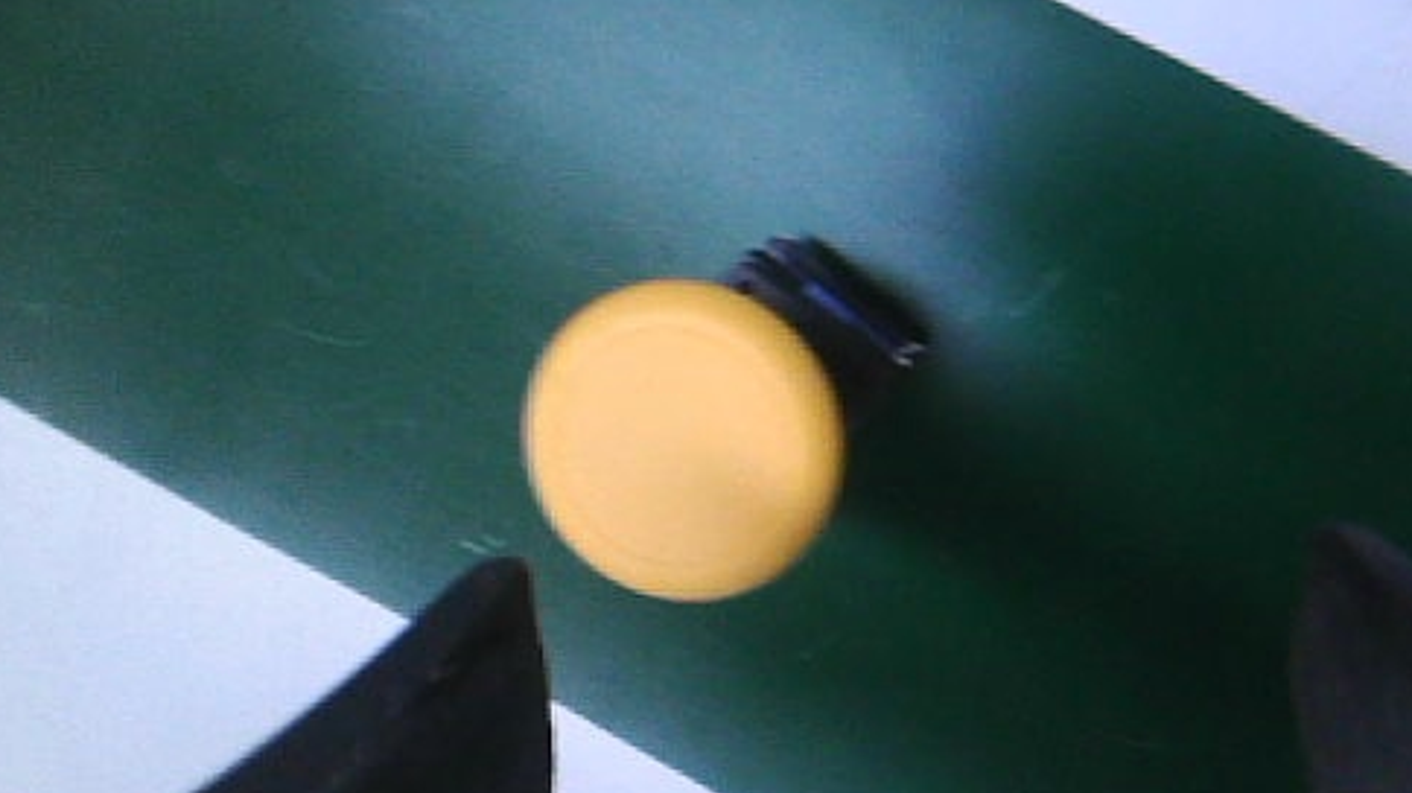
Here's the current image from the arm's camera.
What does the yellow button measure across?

About 37mm

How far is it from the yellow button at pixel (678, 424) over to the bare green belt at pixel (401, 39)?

About 118mm

